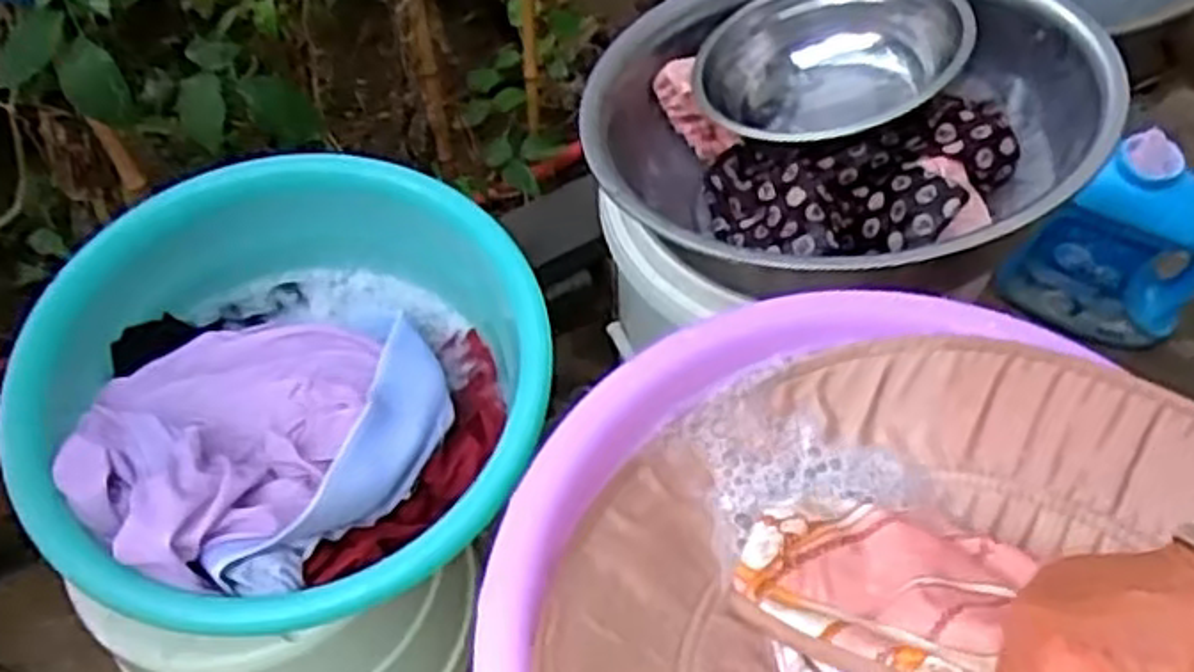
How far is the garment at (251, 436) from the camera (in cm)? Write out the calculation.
Opposite edges: (60, 446), (437, 446)
True size ≈ 24.8 cm
Apparent size = 437 - 60 = 377 px
Focal length ≈ 1080 px
Depth = focal length × true size / apparent size = 1080 × 24.8 / 377 = 71.0 cm
